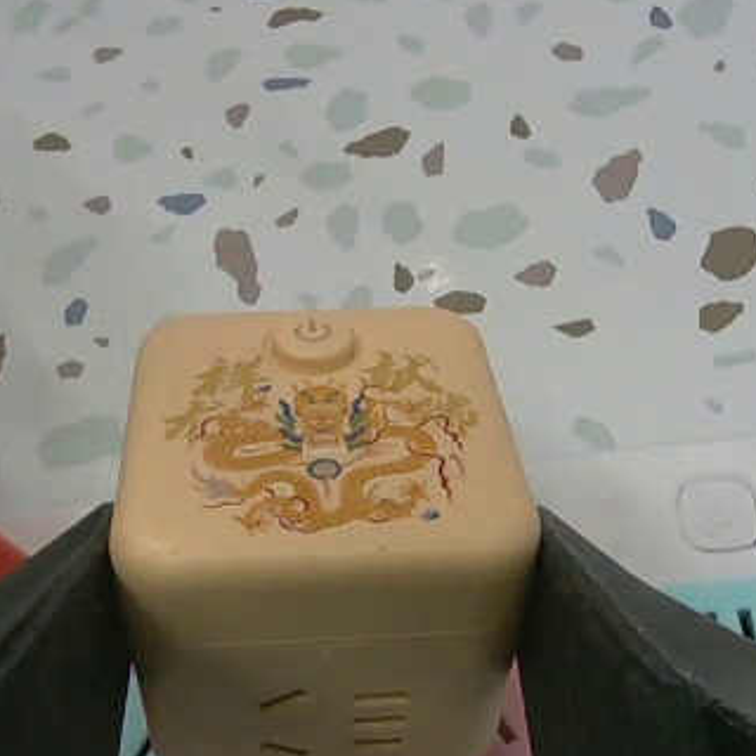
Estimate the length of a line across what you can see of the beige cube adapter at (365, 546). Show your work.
True span ~ 5.3 cm
Edges: (112, 555), (534, 541)
Span in the image = sqrt((534 - 112)**2 + (555 - 541)**2) = 422 px
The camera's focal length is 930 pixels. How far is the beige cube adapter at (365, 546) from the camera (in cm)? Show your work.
Distance = focal length * true span / span in the image = 930 * 5.3 / 422 = 11.7 cm
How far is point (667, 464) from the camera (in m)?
0.194
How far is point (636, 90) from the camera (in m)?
0.284
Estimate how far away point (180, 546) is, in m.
0.115
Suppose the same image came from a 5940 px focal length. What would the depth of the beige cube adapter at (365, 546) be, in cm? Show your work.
Distance = focal length * true span / span in the image = 5940 * 5.3 / 422 = 74.6 cm
